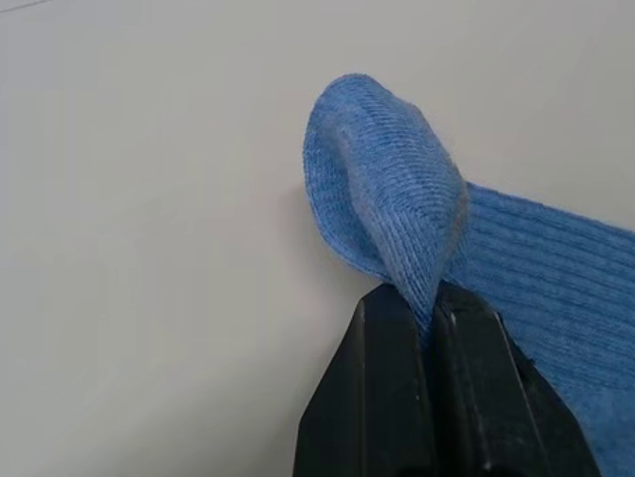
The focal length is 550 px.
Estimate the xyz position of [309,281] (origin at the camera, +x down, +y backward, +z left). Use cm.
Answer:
(0.9, -11.3, 0.1)

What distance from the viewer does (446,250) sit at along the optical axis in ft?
0.279

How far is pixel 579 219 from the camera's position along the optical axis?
104 mm

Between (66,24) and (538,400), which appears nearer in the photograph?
(538,400)

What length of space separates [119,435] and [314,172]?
5.9 cm

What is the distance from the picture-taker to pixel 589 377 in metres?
0.097

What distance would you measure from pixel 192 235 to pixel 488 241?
63mm

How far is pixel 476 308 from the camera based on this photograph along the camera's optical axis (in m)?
0.075

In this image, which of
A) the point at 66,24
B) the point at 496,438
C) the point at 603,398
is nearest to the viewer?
the point at 496,438

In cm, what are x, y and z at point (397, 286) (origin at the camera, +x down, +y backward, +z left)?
(0.7, -8.1, -1.2)

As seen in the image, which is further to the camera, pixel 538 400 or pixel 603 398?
pixel 603 398

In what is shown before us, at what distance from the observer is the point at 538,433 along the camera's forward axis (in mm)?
59

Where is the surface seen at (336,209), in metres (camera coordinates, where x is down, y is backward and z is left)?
(-0.005, -0.103, -0.004)

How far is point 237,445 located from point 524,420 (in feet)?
0.179

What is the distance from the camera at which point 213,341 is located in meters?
0.108

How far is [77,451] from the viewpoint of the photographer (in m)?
0.098

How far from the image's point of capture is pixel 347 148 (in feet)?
0.317

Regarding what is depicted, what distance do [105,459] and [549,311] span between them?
0.084m

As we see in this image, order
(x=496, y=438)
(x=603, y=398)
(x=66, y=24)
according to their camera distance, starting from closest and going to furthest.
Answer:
1. (x=496, y=438)
2. (x=603, y=398)
3. (x=66, y=24)

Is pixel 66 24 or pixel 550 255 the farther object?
pixel 66 24

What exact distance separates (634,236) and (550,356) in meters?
0.030

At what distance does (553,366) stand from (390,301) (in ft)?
0.134

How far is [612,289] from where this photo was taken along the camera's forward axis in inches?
4.00
